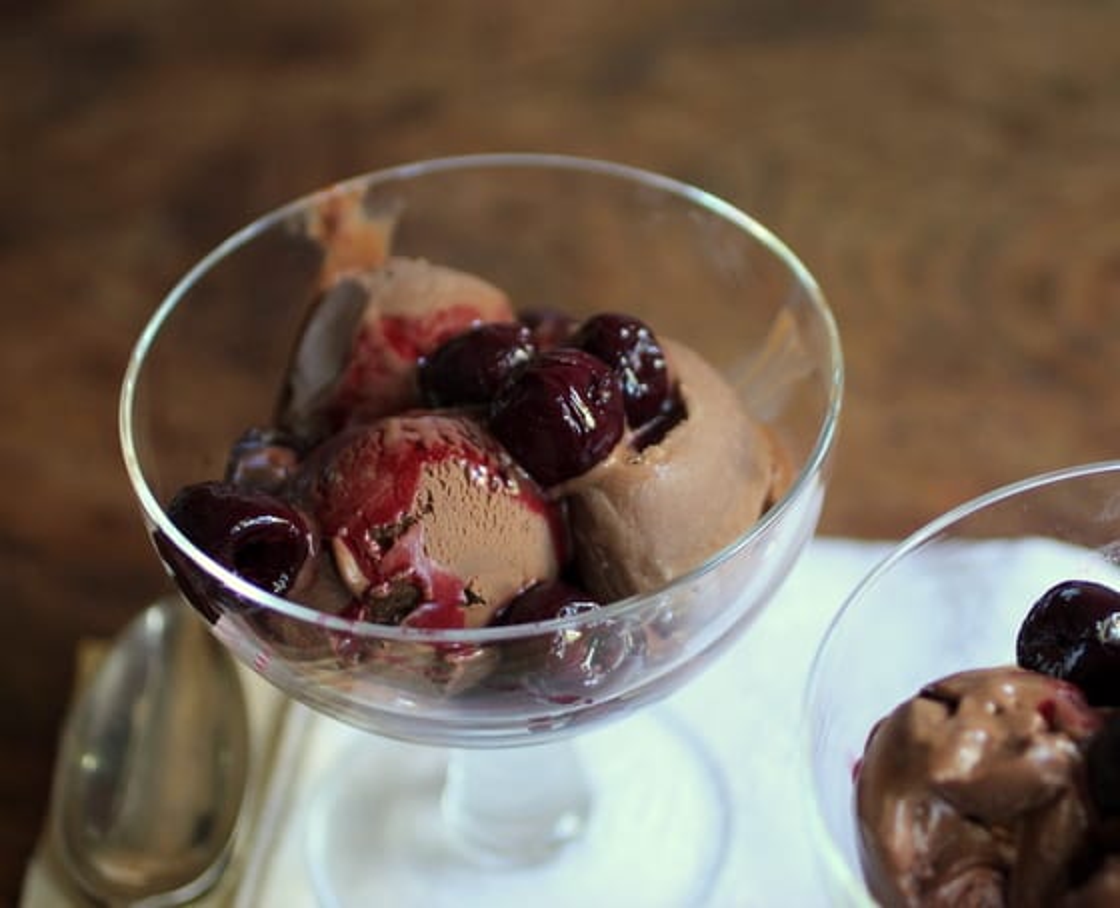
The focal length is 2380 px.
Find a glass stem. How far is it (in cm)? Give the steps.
Location: (517, 803)
Opposite edges: (443, 811), (589, 793)
Size in pixels = √((589 - 443)² + (811 - 793)²) = 147 px
Actual size ≈ 2.4 cm
Distance from the camera = focal length · actual size / size in pixels = 2380 · 2.4 / 147 = 38.9 cm
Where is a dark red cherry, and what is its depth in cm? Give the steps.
Location: (245, 533)
Opposite edges: (175, 497), (303, 563)
Size in pixels = √((303 - 175)² + (563 - 497)²) = 144 px
Actual size ≈ 2.0 cm
Distance from the camera = focal length · actual size / size in pixels = 2380 · 2.0 / 144 = 33.1 cm
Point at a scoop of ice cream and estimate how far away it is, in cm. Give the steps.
Location: (431, 519)
Opposite edges: (305, 465), (557, 573)
Size in pixels = √((557 - 305)² + (573 - 465)²) = 274 px
Actual size ≈ 3.8 cm
Distance from the camera = focal length · actual size / size in pixels = 2380 · 3.8 / 274 = 33.0 cm
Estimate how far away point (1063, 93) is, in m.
0.516
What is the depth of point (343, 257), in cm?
38.9
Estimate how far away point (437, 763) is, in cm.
40.7
